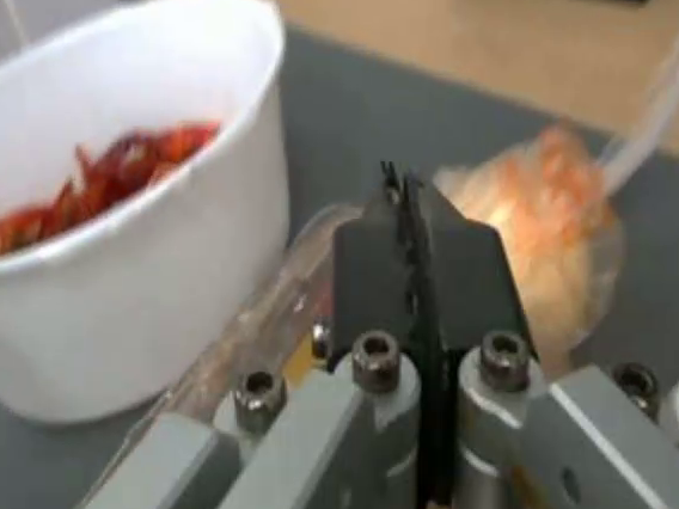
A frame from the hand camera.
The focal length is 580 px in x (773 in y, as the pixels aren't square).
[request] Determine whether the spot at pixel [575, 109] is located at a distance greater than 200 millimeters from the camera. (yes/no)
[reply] Yes.
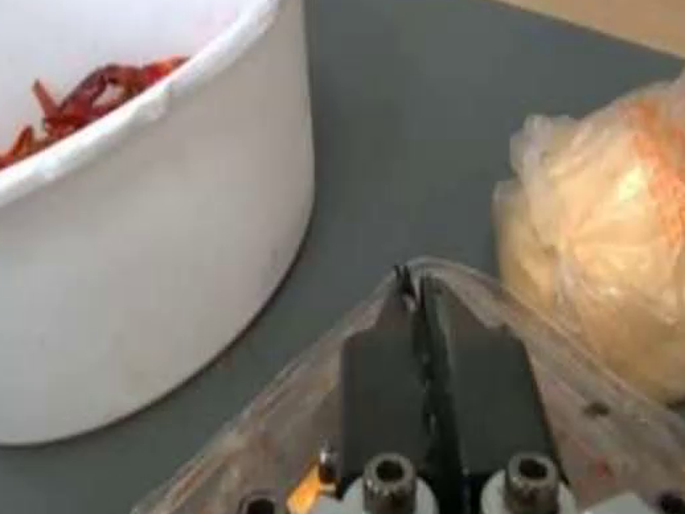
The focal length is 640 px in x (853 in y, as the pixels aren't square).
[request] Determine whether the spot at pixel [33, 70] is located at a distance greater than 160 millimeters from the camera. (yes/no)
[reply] Yes.
